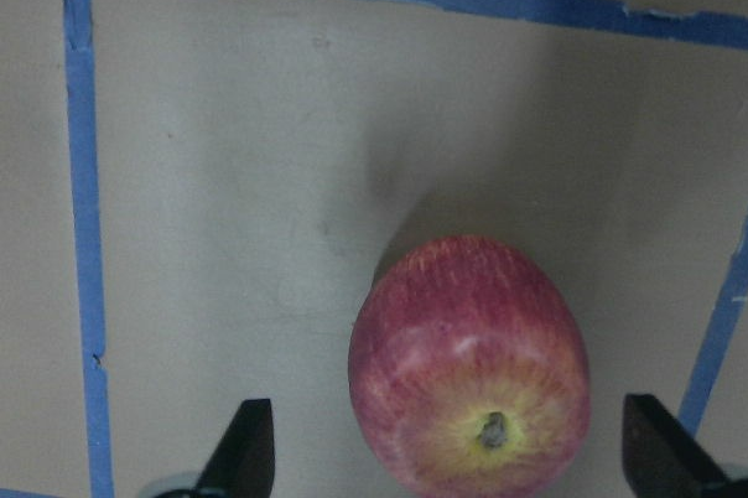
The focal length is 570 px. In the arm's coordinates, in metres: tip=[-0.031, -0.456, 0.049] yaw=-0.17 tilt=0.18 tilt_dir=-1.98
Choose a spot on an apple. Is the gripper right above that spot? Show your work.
Apple: at (469, 364)
Where the gripper would land: (444, 408)
Offset right in the picture ≈ 0.007 m
Offset up in the picture ≈ 0.015 m
Picture right, in the arm's axes = (cos(yaw), sin(yaw)) = (cos(-0.17), sin(-0.17)) = (0.986, -0.169)
Picture up, in the arm's axes = (-sin(yaw), cos(yaw)) = (0.169, 0.986)
Move = offset right · picture right + offset up · picture up = 0.007 · (0.986, -0.169) + 0.015 · (0.169, 0.986) = (0.009, 0.014) m
Target = tip + move = (-0.031, -0.456) + (0.009, 0.014) = (-0.022, -0.442) m
Distance to move = √(0.009² + 0.014²) = 0.017 m
Lined up (within 0.02 m)? 0.017 < 0.02, so yes
